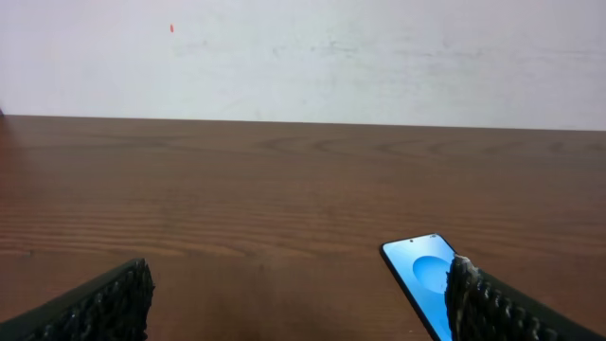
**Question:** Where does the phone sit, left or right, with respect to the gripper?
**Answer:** Right

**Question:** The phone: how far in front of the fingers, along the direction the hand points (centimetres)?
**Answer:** About 17.1cm

